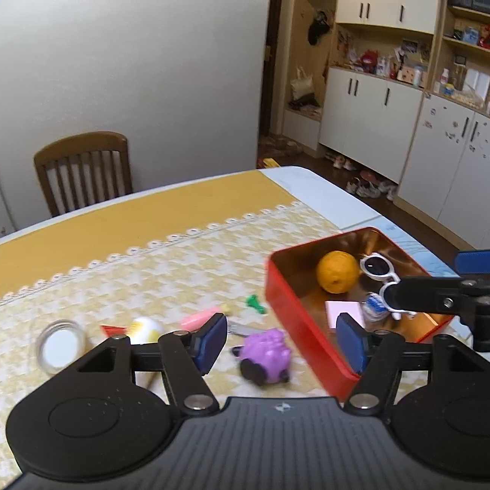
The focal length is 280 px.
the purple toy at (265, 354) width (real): 2.1 inches.
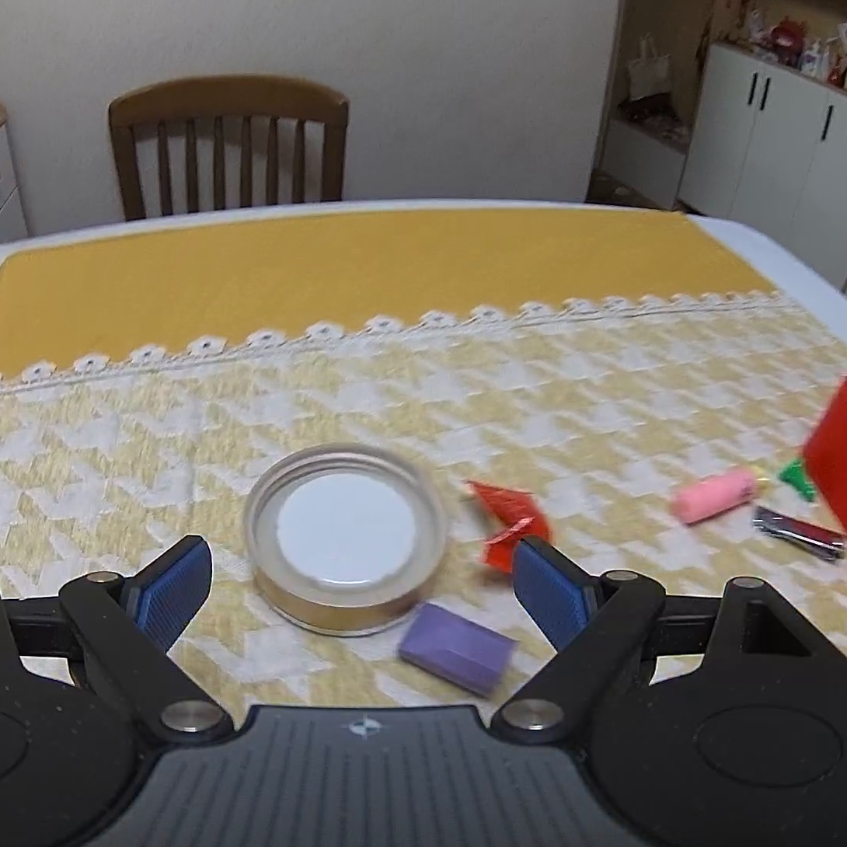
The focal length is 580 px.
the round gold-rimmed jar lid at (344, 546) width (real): 2.9 inches.
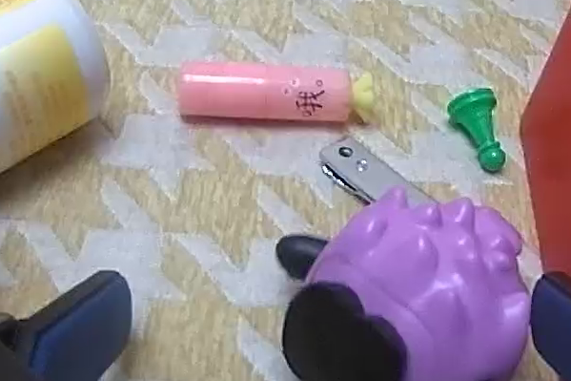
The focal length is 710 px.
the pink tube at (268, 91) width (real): 0.7 inches.
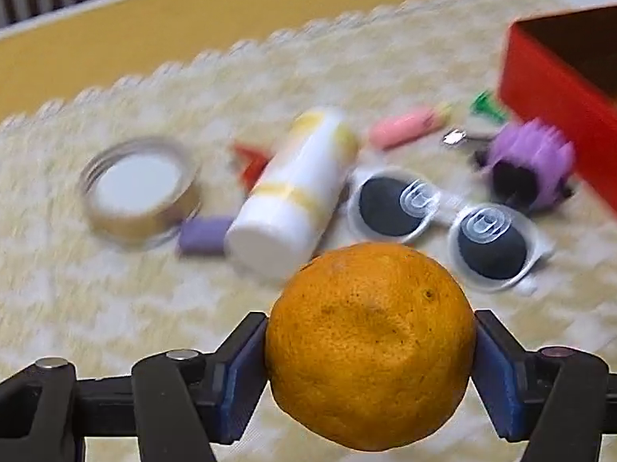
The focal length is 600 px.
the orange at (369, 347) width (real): 1.9 inches.
